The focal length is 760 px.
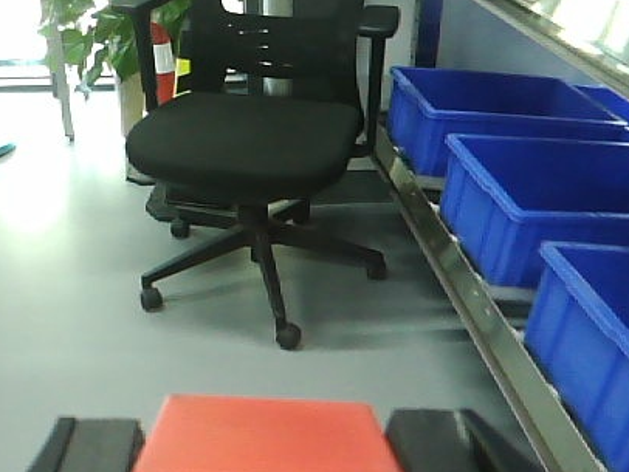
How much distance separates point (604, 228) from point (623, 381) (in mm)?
370

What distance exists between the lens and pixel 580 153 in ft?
5.222

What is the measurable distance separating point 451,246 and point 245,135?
0.509 metres

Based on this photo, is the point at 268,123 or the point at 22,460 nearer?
the point at 22,460

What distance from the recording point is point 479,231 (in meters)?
1.421

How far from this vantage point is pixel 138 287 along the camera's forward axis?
1.958 metres

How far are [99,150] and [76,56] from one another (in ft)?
1.089

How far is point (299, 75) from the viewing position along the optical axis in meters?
1.921

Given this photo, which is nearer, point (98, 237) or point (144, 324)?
point (144, 324)

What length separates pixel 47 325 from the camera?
70.76 inches

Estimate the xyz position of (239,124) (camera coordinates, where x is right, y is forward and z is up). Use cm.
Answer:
(-16.9, 172.0, 25.1)

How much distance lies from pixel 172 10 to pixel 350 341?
3.909ft

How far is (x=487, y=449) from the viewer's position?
0.323ft

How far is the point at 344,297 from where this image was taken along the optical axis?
1.943m

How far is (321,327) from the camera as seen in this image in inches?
72.24

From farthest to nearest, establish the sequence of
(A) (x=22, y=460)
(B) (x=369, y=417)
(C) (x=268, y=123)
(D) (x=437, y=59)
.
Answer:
1. (D) (x=437, y=59)
2. (C) (x=268, y=123)
3. (A) (x=22, y=460)
4. (B) (x=369, y=417)

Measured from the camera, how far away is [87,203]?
2.351 m

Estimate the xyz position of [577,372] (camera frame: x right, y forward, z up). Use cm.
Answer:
(36.0, 109.2, -18.9)

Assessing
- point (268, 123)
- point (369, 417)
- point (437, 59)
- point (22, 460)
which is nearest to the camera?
point (369, 417)

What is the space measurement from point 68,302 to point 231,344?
0.450 m

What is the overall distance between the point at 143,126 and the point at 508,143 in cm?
78.2

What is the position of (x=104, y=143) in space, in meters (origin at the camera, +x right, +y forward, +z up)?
(-0.769, 2.777, 0.343)
